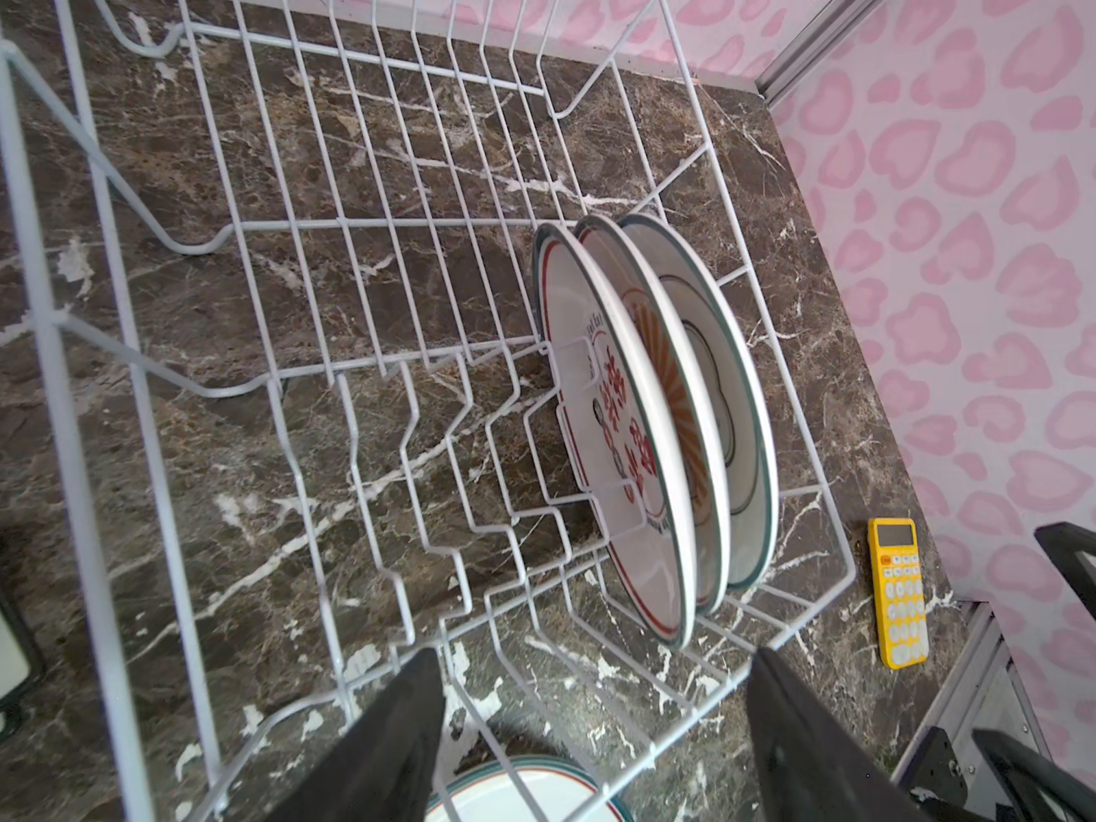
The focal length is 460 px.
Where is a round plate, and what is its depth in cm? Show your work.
Position in the image: (716, 338)
Edge pixels: (666, 225), (768, 564)
Size in pixels = √((768 - 666)² + (564 - 225)²) = 354 px
Actual size ≈ 14.2 cm
Depth = focal length × actual size / size in pixels = 460 × 14.2 / 354 = 18.5 cm
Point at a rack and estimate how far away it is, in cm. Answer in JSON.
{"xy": [543, 601], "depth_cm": 30.2}
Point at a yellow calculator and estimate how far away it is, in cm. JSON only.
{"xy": [894, 555], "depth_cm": 49.7}
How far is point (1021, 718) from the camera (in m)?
0.589
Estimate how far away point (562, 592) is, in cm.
31.0
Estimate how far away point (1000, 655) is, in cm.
60.1
